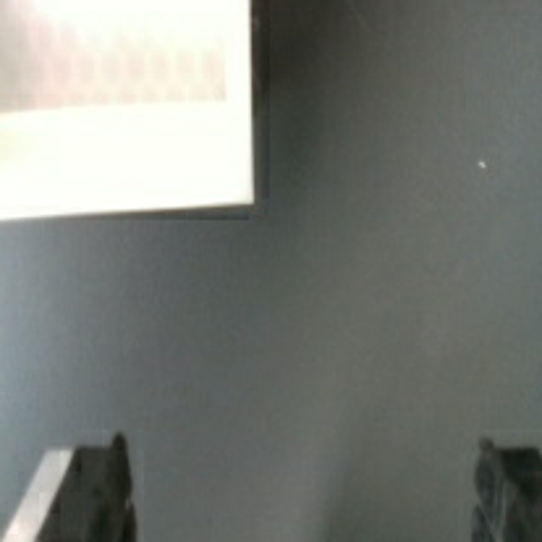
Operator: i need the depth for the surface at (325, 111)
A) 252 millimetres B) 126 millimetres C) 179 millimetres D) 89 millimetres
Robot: B
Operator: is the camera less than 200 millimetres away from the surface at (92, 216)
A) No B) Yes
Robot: B
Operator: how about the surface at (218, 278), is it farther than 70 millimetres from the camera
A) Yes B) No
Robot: A
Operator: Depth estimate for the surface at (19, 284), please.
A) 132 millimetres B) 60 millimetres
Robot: A
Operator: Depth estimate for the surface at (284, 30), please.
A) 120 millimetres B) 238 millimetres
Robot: A
